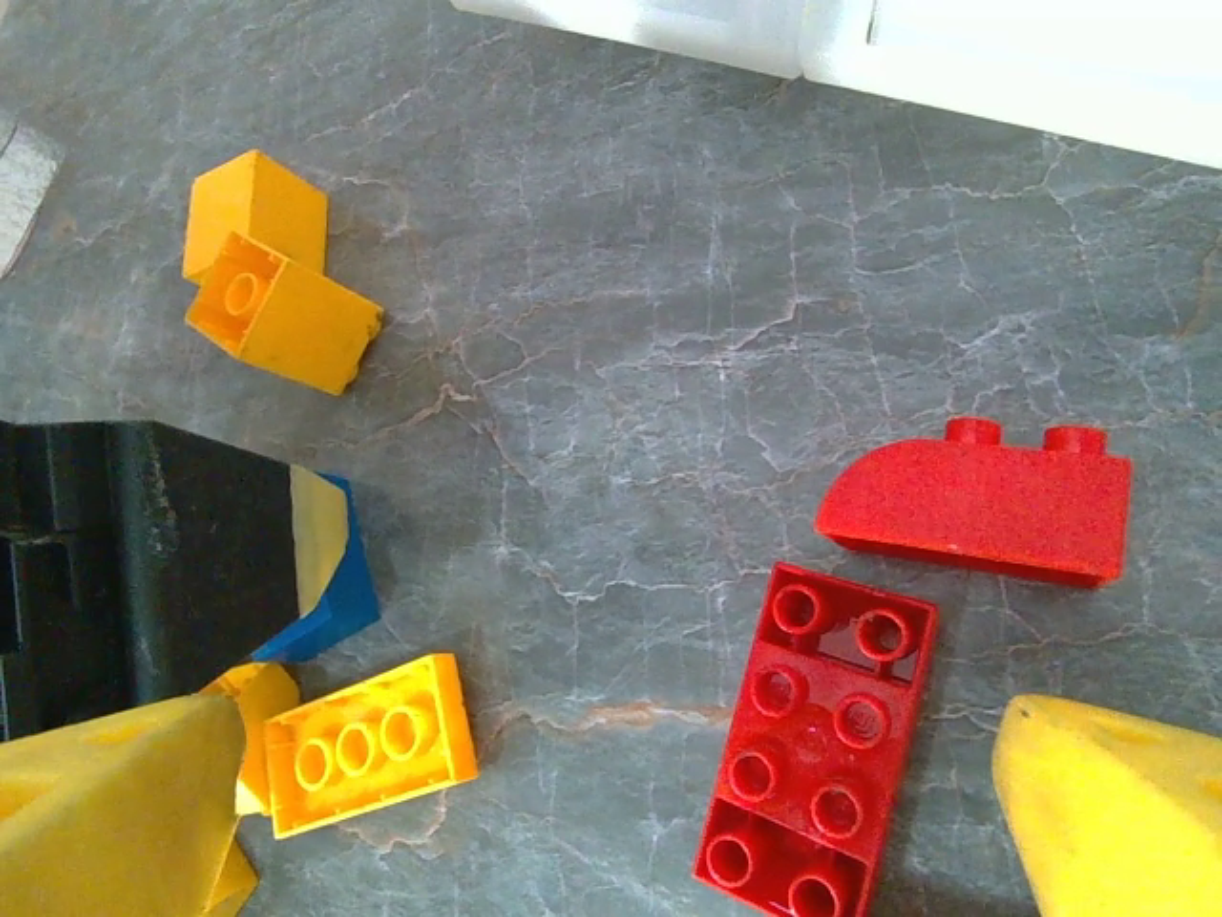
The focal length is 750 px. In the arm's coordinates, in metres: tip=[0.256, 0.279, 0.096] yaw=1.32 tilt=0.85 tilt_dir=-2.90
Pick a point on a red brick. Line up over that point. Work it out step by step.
Red brick: pixel (818, 749)
Where the gripper would land: (762, 708)
Error right in the image ≈ 0.010 m
Error up in the image ≈ -0.007 m
Image right, in the arm's axes = (cos(yaw), sin(yaw)) = (cos(1.32), sin(1.32)) = (0.248, 0.969)
Image up, in the arm's axes = (-sin(yaw), cos(yaw)) = (-0.969, 0.248)
Move = error right × image right + error up × image up = 0.010 × (0.248, 0.969) + (-0.007) × (-0.969, 0.248) = (0.009, 0.008) m
New position = tip + move = (0.256, 0.279) + (0.009, 0.008) = (0.265, 0.287) m
Length of the move = √(0.009² + 0.008²) = 0.012 m
Lined up already (within 0.02 m)? 0.012 < 0.02, so yes
